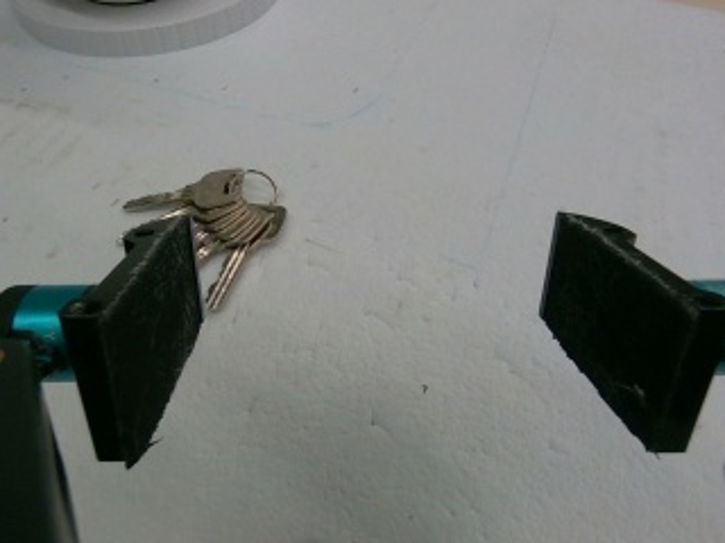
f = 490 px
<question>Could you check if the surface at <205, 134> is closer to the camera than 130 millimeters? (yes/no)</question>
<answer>No</answer>
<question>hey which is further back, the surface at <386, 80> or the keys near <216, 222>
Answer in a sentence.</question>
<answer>When the surface at <386, 80> and the keys near <216, 222> are compared by camera distance, the farther is the surface at <386, 80>.</answer>
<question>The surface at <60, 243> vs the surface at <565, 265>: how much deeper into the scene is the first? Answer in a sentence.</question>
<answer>The difference in camera distance, the surface at <60, 243> minus the surface at <565, 265>, is 82 millimeters.</answer>
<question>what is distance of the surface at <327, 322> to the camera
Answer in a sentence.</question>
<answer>The surface at <327, 322> sits 169 millimeters from the camera.</answer>
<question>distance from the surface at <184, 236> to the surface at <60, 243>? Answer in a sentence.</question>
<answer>Measured in 3D, the distance from the surface at <184, 236> to the surface at <60, 243> is 118 millimeters.</answer>
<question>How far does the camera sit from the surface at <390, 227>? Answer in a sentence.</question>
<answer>Judging by eye, the surface at <390, 227> is 195 millimeters from the camera.</answer>
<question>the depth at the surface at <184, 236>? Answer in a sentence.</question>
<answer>In this image, the depth of the surface at <184, 236> is roughly 100 millimeters.</answer>
